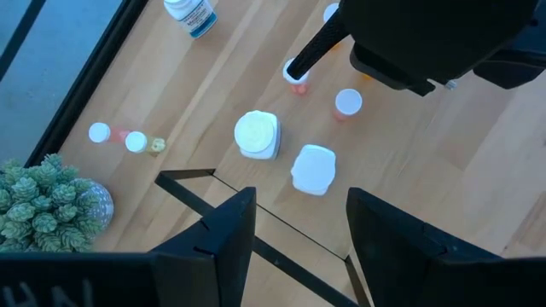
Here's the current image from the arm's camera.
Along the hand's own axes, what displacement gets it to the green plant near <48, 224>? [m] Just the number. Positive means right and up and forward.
(-0.263, -0.120, 0.161)
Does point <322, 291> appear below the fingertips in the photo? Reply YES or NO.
YES.
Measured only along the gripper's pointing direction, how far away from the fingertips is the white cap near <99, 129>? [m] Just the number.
0.257
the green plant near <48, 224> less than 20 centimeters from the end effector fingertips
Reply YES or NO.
NO.
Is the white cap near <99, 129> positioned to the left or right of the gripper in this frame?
left
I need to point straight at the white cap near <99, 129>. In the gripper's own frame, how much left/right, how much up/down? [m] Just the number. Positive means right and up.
(-0.245, -0.035)
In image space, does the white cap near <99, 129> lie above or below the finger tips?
Above.
